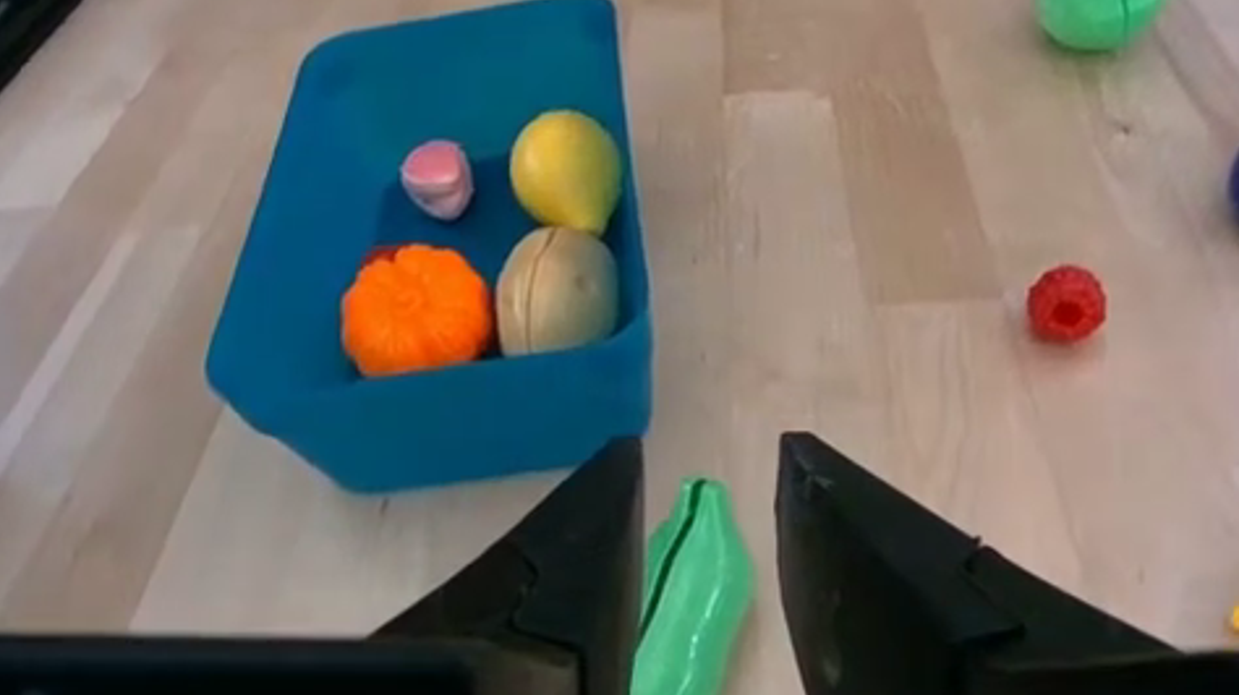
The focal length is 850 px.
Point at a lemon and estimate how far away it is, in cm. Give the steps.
Position in the image: (565, 165)
Edges: (511, 173), (620, 173)
Size in the image = 620 - 511 = 109 px
Actual size: about 4.2 cm
Distance from the camera = focal length * actual size / size in the image = 850 * 4.2 / 109 = 32.8 cm
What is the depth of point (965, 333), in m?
0.284
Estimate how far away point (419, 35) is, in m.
0.346
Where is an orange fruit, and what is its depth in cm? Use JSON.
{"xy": [419, 304], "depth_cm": 27.7}
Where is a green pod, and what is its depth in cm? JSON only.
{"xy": [688, 612], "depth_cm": 20.7}
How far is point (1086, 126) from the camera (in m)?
0.340
